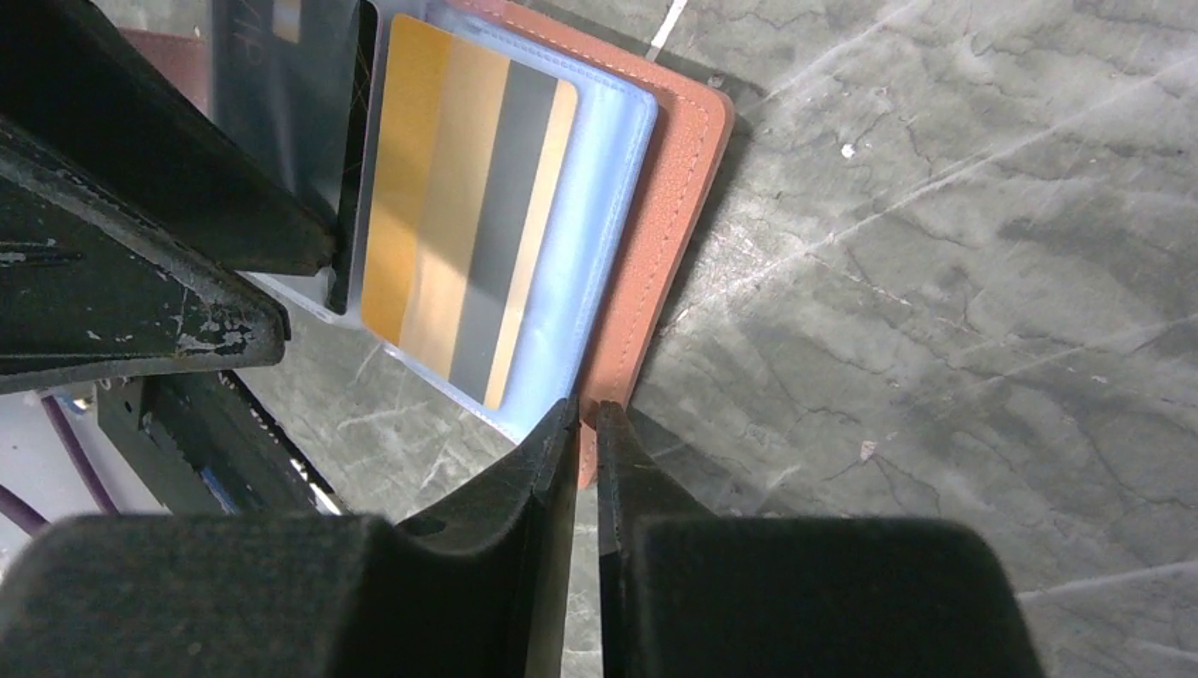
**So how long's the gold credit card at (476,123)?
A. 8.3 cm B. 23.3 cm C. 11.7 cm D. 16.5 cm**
A

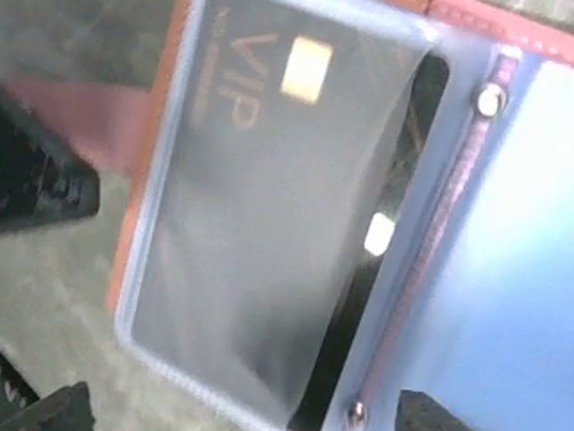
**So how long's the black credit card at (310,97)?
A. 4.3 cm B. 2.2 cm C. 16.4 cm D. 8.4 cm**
D

